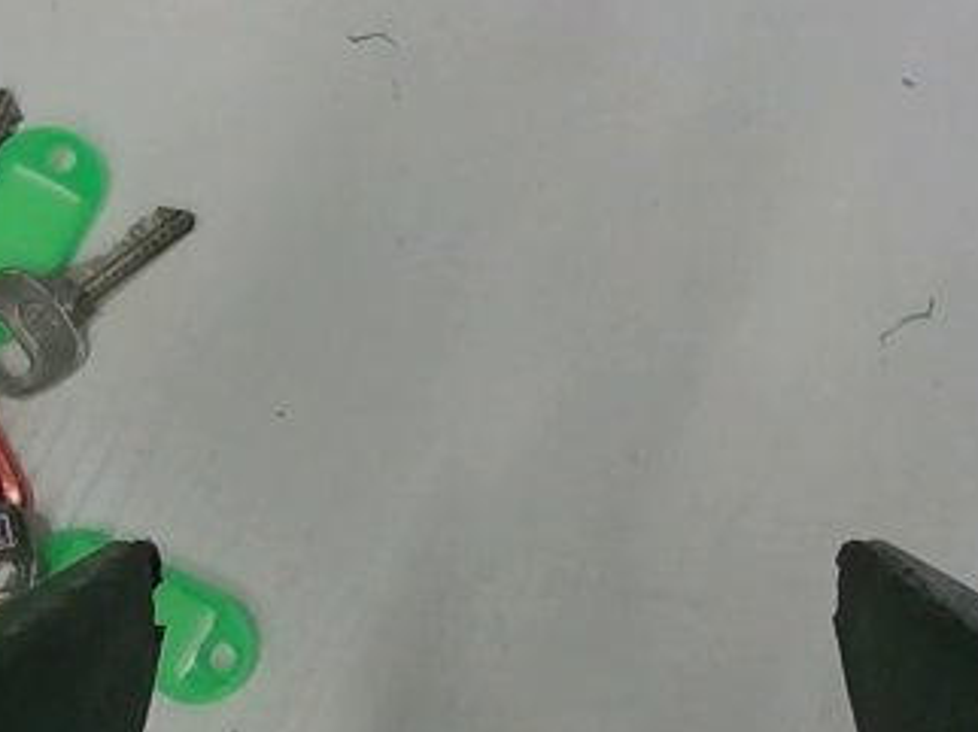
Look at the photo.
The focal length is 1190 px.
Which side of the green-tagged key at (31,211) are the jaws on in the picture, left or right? right
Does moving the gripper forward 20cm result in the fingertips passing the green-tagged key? Yes
